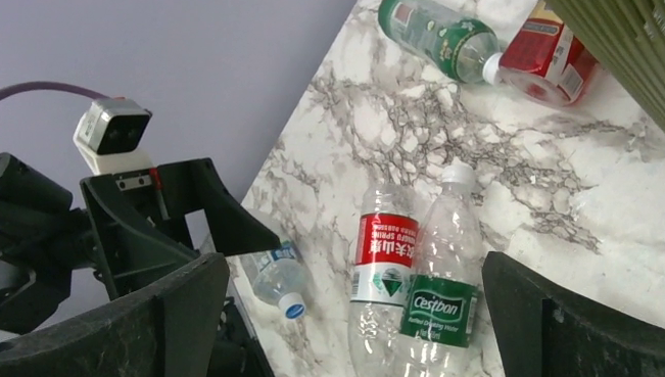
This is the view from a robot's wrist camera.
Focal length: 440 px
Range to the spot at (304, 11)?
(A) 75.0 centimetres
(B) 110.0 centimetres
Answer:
(A) 75.0 centimetres
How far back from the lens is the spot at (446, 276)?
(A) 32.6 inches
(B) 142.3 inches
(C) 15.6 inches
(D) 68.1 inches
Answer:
(C) 15.6 inches
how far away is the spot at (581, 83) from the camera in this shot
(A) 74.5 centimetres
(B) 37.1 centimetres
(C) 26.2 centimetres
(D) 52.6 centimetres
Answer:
(B) 37.1 centimetres
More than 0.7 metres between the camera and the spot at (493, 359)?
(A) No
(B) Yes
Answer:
(A) No
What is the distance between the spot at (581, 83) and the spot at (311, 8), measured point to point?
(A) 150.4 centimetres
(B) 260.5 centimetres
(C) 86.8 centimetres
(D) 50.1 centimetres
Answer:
(D) 50.1 centimetres
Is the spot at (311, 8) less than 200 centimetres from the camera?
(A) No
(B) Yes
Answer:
(B) Yes
